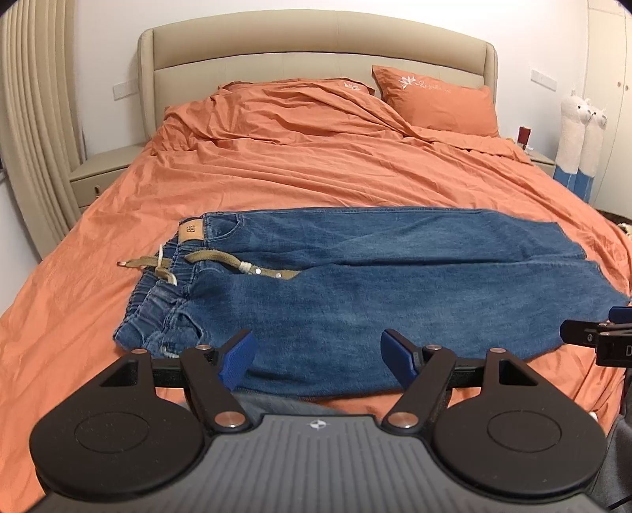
> depth from camera for the beige headboard at 316,47
43.3 in.
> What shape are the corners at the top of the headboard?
Rounded
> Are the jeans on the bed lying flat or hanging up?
Lying flat
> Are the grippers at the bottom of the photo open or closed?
Open
> Give me the range from the camera to the orange bedsheet at 316,169.
27.5 in.
> Compute the depth of the tan belt at 219,255 in camera coordinates.
14.5 in.
